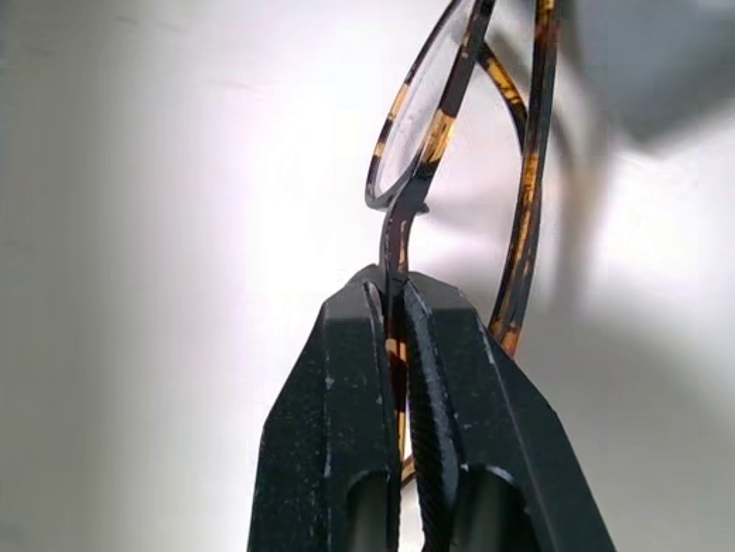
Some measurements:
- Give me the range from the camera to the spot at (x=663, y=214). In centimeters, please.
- Around 11.9 centimeters.
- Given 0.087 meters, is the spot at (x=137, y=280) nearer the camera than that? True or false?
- false
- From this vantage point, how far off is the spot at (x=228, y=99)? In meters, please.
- 0.170 meters.
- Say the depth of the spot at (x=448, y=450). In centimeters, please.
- Depth: 6.4 centimeters.
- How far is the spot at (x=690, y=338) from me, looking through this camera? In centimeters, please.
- Estimated at 11.1 centimeters.
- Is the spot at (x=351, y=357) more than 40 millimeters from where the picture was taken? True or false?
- true
